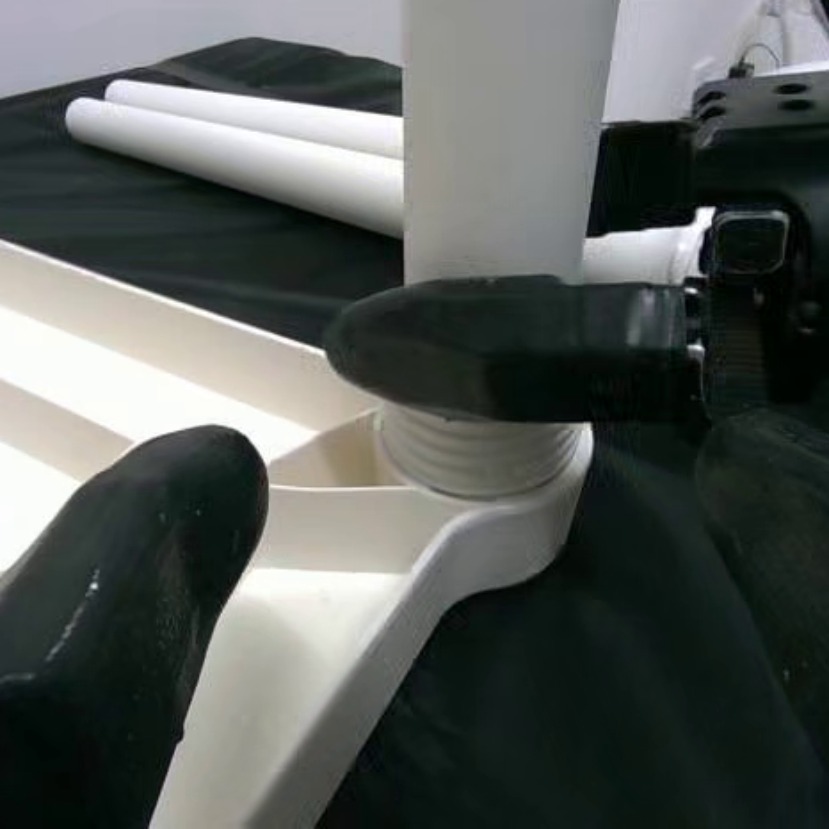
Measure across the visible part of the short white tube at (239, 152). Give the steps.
True size ≈ 2.7 cm
Edge pixels: (229, 186), (246, 130)
Size in the image = √((246 − 229)² + (186 − 130)²) = 59 px
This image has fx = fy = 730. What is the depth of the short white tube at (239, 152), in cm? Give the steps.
Depth = focal length × true size / size in the image = 730 × 2.7 / 59 = 33.4 cm
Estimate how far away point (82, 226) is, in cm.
33.6
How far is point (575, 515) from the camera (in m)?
0.195
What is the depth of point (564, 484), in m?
0.165
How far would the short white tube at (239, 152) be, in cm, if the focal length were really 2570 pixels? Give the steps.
Depth = focal length × true size / size in the image = 2570 × 2.7 / 59 = 117.6 cm
